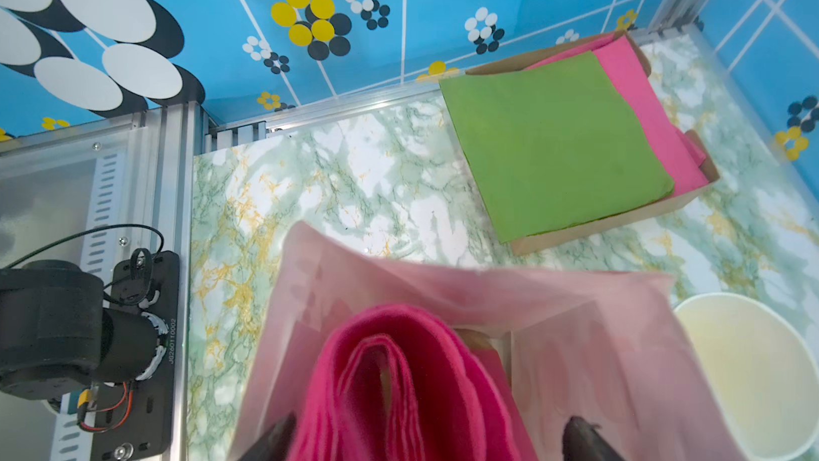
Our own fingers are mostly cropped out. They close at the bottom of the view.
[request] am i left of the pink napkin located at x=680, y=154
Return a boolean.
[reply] true
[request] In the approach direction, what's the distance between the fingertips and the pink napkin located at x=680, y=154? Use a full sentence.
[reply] In the pointing direction, the distance still to close between the jaws and the pink napkin located at x=680, y=154 is 0.297 m.
